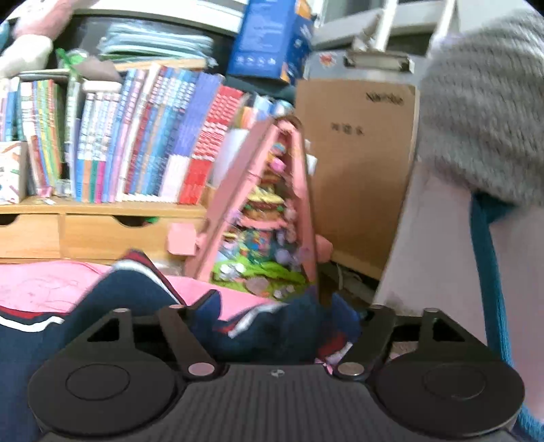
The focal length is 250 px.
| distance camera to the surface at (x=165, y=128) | 0.34 m |
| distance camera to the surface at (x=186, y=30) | 0.39 m |
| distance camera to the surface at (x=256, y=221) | 0.27 m |
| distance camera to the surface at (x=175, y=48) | 0.32 m |
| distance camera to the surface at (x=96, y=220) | 0.28 m |
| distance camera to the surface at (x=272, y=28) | 0.32 m |
